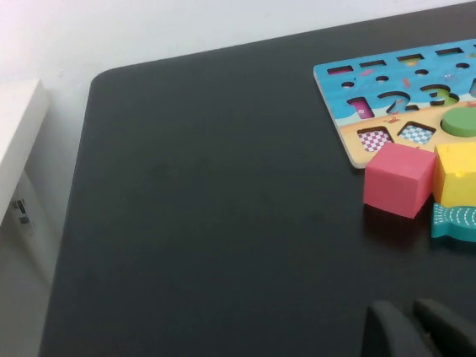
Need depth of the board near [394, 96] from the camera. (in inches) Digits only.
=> 19.8
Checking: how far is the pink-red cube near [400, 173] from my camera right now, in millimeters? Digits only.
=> 366
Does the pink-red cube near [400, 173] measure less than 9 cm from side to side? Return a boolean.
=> True
